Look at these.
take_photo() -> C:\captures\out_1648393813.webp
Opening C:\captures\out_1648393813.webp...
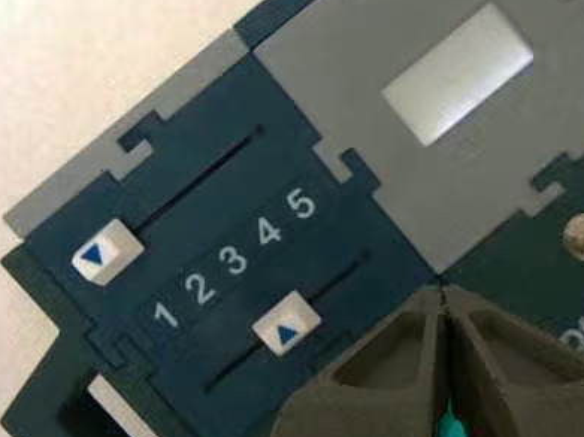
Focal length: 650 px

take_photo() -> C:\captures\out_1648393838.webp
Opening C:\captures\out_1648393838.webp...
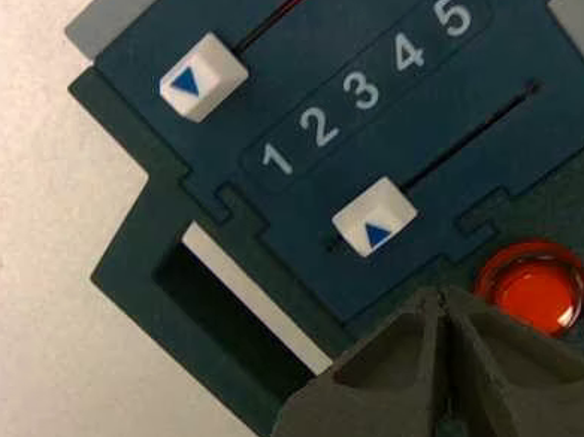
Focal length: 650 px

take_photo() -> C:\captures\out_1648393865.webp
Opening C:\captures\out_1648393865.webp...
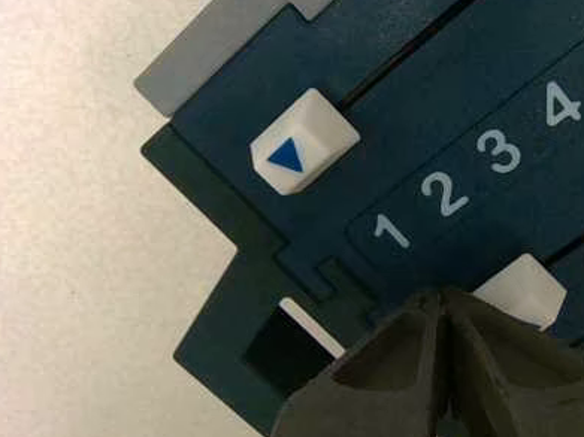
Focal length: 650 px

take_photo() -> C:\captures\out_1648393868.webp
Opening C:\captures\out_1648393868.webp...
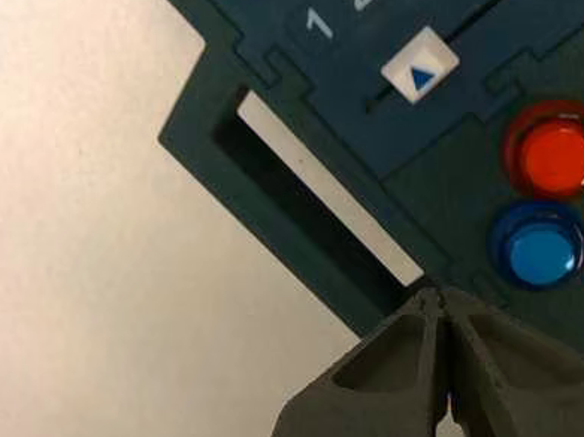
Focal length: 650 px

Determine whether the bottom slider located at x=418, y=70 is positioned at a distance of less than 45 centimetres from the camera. yes
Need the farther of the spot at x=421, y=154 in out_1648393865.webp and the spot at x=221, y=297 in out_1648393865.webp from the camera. the spot at x=221, y=297 in out_1648393865.webp
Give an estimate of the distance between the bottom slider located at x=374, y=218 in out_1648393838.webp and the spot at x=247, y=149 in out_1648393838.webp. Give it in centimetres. 4.0 centimetres
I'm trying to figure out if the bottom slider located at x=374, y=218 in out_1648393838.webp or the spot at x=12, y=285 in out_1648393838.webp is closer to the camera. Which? the bottom slider located at x=374, y=218 in out_1648393838.webp
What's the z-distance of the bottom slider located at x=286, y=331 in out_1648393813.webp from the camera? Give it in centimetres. 22.2 centimetres
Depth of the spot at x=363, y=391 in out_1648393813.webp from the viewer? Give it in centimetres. 8.8 centimetres
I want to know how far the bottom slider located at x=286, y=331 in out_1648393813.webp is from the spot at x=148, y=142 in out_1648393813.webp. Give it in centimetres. 7.8 centimetres
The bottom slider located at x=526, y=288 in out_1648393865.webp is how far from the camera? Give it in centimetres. 13.0 centimetres
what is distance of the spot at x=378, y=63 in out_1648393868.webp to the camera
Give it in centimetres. 19.0 centimetres
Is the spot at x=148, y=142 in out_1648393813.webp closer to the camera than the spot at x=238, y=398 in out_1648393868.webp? yes
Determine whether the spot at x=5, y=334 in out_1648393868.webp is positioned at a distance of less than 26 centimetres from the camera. no
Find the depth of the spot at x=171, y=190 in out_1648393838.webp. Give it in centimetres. 18.4 centimetres
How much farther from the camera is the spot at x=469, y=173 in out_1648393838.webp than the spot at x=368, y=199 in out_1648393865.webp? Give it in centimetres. 3.1 centimetres
